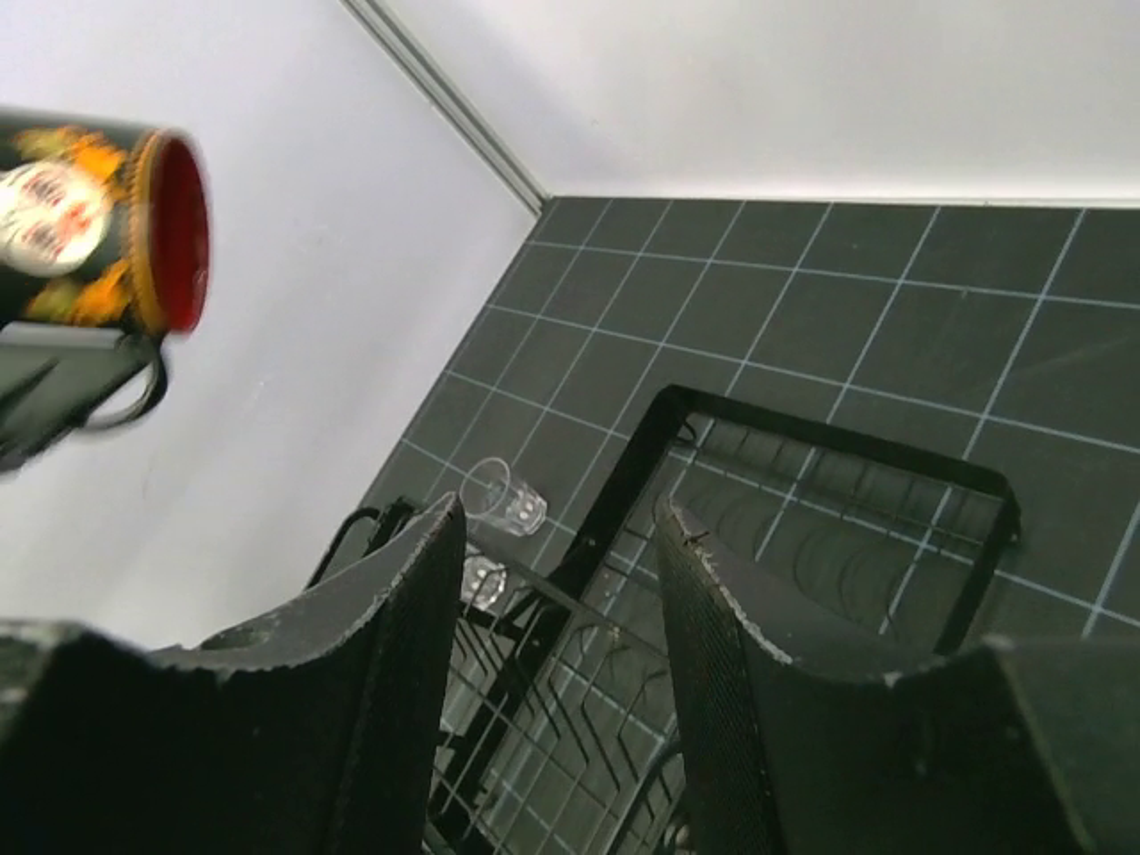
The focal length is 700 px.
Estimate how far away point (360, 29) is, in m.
0.811
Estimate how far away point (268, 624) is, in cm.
8.0
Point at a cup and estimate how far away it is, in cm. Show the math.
Pixel: (501, 499)
Edges: (483, 521), (521, 481)
Apparent span = sqrt((521 - 483)^2 + (521 - 481)^2) = 55 px
Real span ≈ 6.1 cm
Depth = focal length * real span / apparent span = 700 * 6.1 / 55 = 77.6 cm
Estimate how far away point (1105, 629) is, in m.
0.408
